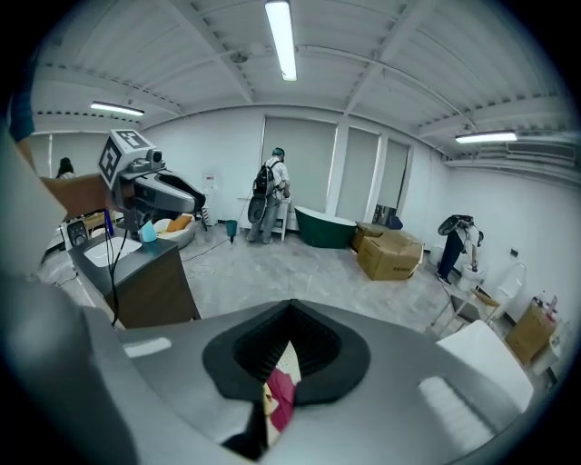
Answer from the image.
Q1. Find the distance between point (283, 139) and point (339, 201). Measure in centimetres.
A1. 190

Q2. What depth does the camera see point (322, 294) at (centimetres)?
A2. 152

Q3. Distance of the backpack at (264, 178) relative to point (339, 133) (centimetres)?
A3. 203

